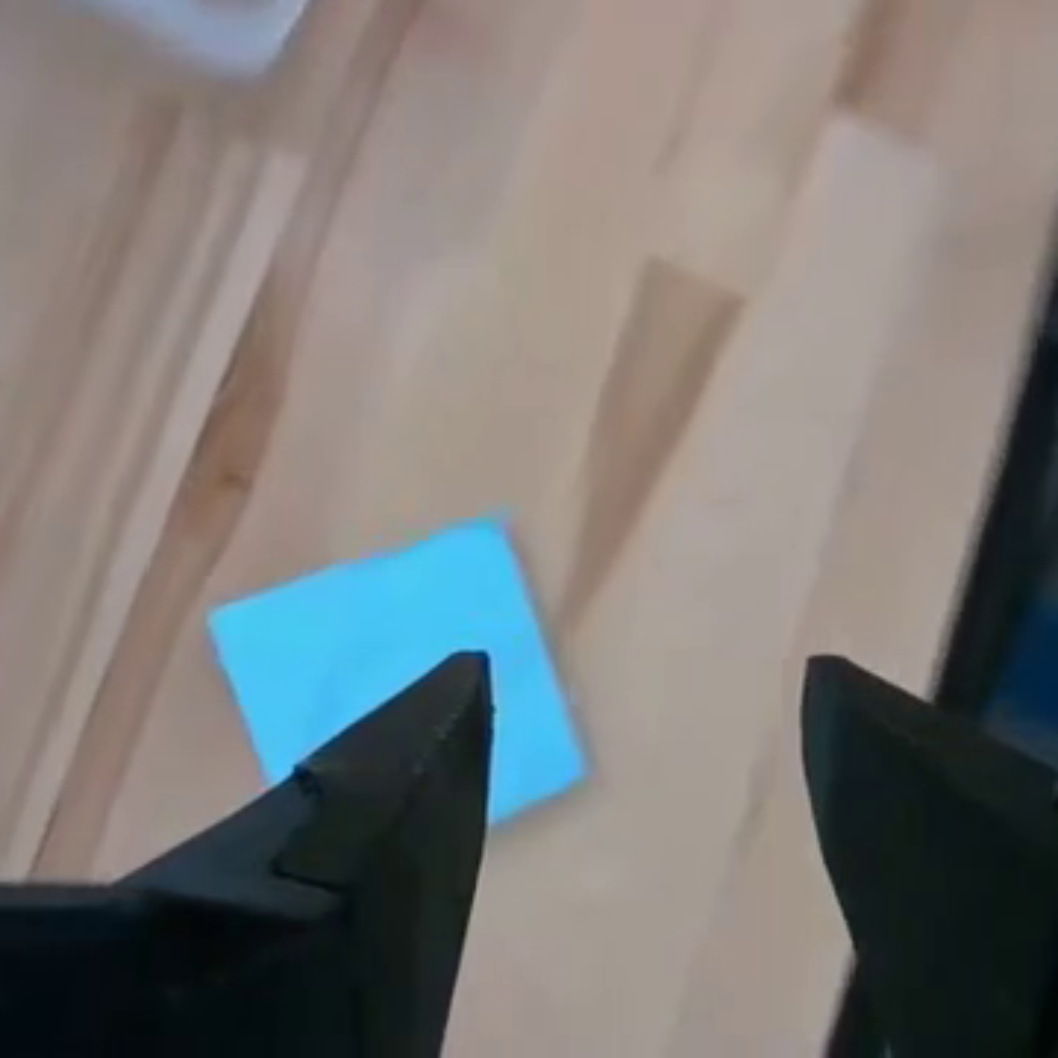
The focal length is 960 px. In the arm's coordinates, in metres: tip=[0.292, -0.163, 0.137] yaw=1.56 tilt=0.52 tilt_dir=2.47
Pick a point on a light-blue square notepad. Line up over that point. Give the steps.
Light-blue square notepad: pixel (324, 645)
Where the gripper would land: (431, 641)
Offset right in the image ~ -0.027 m
Offset up in the image ~ 0.000 m
Image right, in the arm's axes = (cos(yaw), sin(yaw)) = (cos(1.56), sin(1.56)) = (0.011, 1.000)
Image up, in the arm's axes = (-sin(yaw), cos(yaw)) = (-1.000, 0.011)
Move = offset right * image right + offset up * image up = -0.027 * (0.011, 1.000) + 0.000 * (-1.000, 0.011) = (0.000, -0.027) m
Goal = tip + move = (0.292, -0.163) + (0.000, -0.027) = (0.292, -0.190) m
Length of the move = sqrt(0.000**2 + (-0.027)**2) = 0.027 m
Lined up before the move (within 0.02 m)? 0.027 >= 0.02, so no
